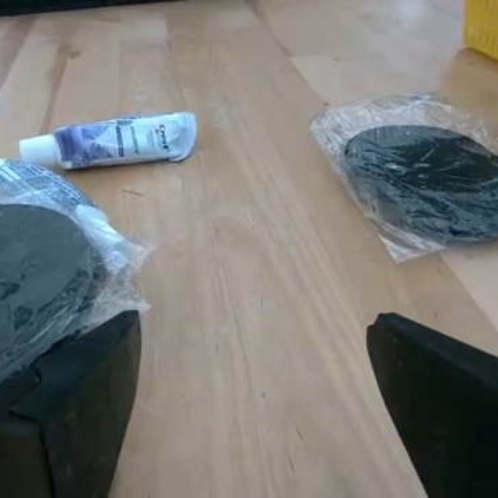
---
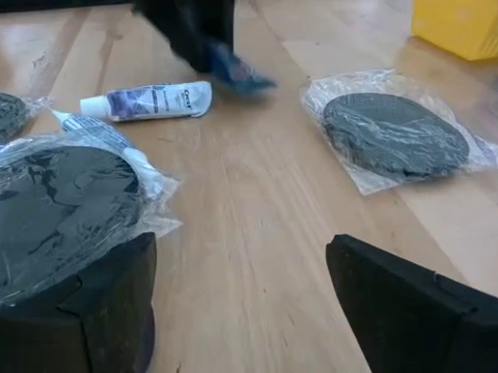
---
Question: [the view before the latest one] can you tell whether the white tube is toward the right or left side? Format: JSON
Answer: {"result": "left"}

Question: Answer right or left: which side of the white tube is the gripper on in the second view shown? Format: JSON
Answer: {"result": "right"}

